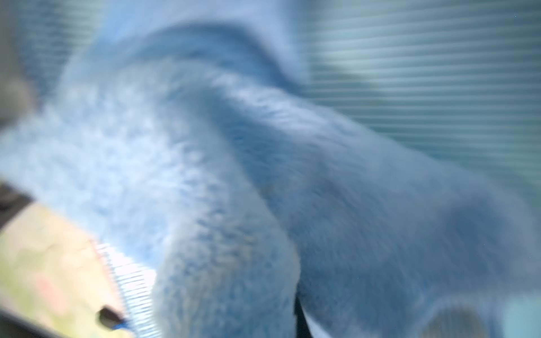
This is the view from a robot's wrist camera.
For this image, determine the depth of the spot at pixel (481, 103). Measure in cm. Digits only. 6.4
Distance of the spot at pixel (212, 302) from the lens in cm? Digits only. 7.4
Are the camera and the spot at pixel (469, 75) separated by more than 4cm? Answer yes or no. Yes.
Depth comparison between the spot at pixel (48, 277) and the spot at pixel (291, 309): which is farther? spot at pixel (48, 277)
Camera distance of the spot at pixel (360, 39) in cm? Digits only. 6.1
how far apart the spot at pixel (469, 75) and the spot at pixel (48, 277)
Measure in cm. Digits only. 29.7
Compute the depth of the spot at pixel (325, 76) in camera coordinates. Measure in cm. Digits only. 6.6
